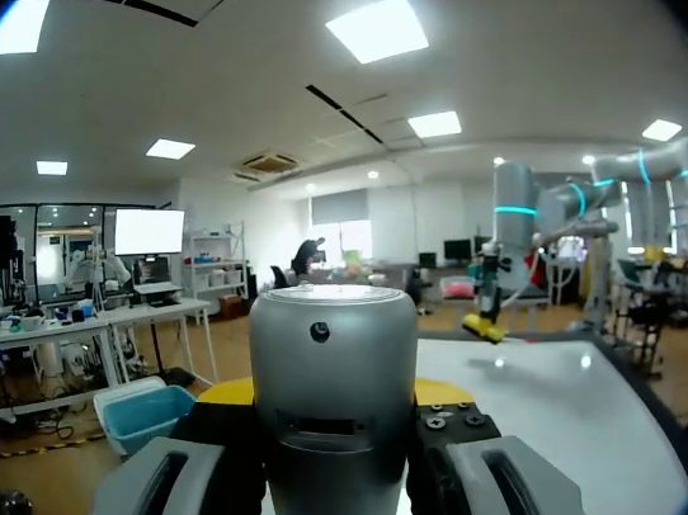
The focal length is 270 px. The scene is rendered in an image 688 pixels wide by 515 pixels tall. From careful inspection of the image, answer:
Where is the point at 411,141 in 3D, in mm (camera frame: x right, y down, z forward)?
(1000, -1713, 3616)

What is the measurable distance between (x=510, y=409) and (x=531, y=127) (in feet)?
12.46

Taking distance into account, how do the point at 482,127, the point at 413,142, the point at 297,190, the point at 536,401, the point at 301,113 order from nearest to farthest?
the point at 536,401
the point at 301,113
the point at 482,127
the point at 413,142
the point at 297,190

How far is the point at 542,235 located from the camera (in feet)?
1.65

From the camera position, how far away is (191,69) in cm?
154.0

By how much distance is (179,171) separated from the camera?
12.517 feet

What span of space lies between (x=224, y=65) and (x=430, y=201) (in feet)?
13.56

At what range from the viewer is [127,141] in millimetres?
2340

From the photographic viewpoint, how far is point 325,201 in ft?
18.91

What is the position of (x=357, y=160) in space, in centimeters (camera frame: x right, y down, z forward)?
(22.5, -162.5, 429.5)

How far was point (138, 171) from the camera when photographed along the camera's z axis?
11.032ft

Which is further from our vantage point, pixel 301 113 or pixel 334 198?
pixel 334 198

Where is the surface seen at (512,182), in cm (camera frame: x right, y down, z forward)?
(36.1, -16.4, 48.1)

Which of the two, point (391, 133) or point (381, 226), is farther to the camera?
point (381, 226)

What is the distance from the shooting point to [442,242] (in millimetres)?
4729

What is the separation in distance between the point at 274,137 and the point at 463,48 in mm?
2538

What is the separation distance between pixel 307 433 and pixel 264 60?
2390 mm

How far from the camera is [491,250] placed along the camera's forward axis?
0.56 metres

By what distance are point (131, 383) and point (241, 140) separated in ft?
10.18

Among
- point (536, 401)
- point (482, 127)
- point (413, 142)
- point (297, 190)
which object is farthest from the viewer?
point (297, 190)

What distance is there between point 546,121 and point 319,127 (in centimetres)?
299.4

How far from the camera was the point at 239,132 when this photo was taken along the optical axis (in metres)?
2.92

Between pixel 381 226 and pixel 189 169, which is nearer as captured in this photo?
pixel 189 169
